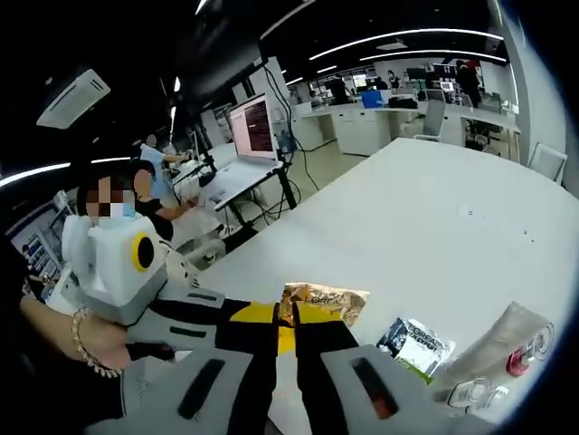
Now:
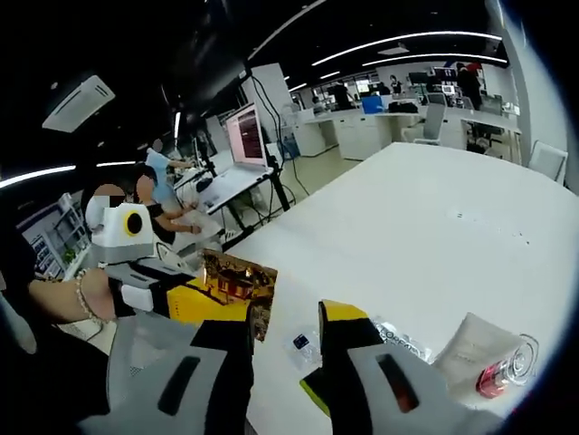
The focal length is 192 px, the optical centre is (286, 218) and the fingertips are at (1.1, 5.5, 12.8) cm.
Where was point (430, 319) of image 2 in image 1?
[450, 314]
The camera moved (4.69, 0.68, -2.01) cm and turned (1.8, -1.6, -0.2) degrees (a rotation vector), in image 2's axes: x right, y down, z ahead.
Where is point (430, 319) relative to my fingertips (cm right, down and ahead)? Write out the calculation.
Same point in image 1: (450, 314)
Lens distortion: too large to triangulate
Estimated depth ≈ 20.4 cm
Right of the camera ≈ 22.3 cm
Down from the camera ≈ 15.7 cm
From the fingertips = (right, down, depth) - fingertips = (22.3, 15.7, 20.4) - (1.1, 5.5, 12.8) = (21.2, 10.2, 7.6) cm
Between the fingers? no
